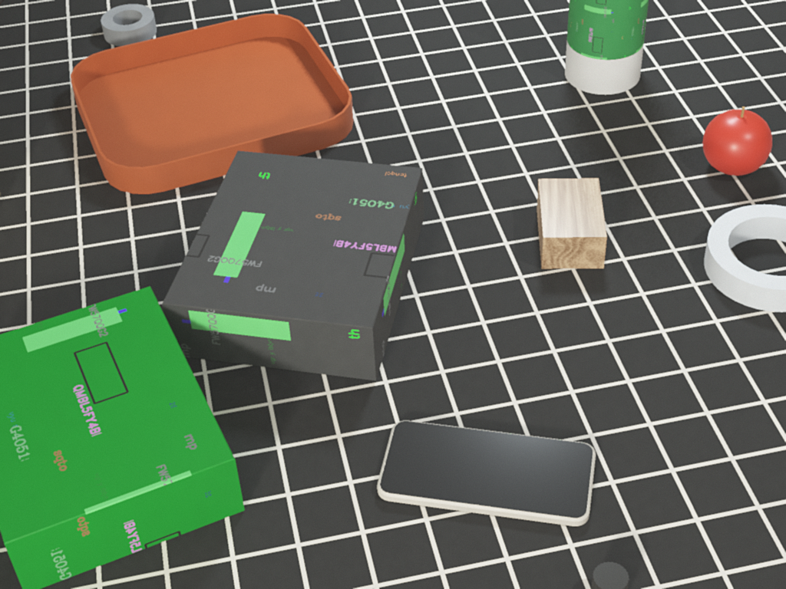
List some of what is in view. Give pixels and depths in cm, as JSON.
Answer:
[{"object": "phone", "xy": [488, 472], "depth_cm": 90.5}]

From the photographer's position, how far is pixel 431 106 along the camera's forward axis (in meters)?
1.26

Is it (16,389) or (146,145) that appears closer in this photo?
(16,389)

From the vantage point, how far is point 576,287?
1058mm

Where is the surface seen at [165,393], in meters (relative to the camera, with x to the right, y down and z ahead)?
(-0.163, 0.071, 0.907)

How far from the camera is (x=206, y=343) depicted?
99.8 centimetres

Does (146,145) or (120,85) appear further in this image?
(120,85)

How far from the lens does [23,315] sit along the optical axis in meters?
1.06

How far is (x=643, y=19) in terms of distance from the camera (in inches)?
48.32

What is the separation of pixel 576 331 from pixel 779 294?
16.4 cm

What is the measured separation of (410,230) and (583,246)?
0.15 meters

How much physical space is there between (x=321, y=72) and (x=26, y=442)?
22.56 inches

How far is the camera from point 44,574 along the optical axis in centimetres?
84.9

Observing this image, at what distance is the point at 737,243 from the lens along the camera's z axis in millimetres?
1090

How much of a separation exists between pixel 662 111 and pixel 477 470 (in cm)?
49.5

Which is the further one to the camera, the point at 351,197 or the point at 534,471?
the point at 351,197

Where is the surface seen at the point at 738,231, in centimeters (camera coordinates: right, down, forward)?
(29.4, -5.4, 107.9)

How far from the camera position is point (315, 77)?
4.271ft
